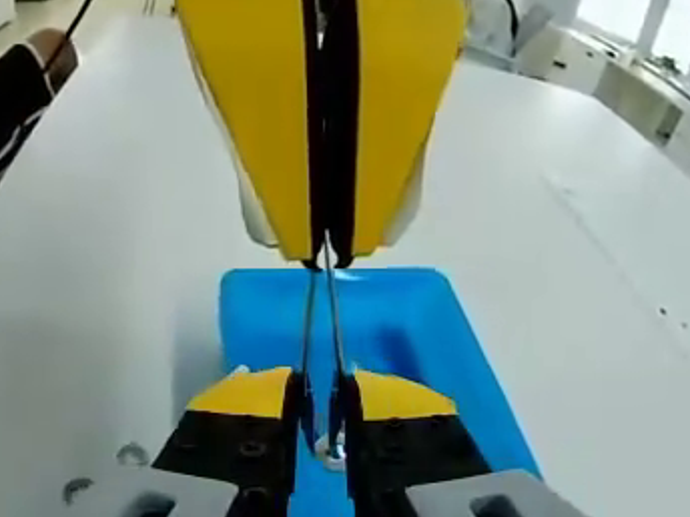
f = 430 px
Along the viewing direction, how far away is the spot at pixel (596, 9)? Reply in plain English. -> The estimated depth of the spot at pixel (596, 9) from the camera is 371.3 centimetres.
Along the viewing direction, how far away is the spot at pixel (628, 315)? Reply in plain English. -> The estimated depth of the spot at pixel (628, 315) from the camera is 33.1 centimetres.
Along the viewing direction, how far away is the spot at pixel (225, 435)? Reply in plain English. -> The estimated depth of the spot at pixel (225, 435) from the camera is 7.7 centimetres.
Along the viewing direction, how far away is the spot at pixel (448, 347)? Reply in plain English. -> The estimated depth of the spot at pixel (448, 347) from the camera is 22.1 centimetres.
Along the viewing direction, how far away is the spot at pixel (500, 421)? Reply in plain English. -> The estimated depth of the spot at pixel (500, 421) from the camera is 17.8 centimetres.
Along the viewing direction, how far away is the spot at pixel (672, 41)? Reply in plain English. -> The estimated depth of the spot at pixel (672, 41) from the camera is 383.4 centimetres.
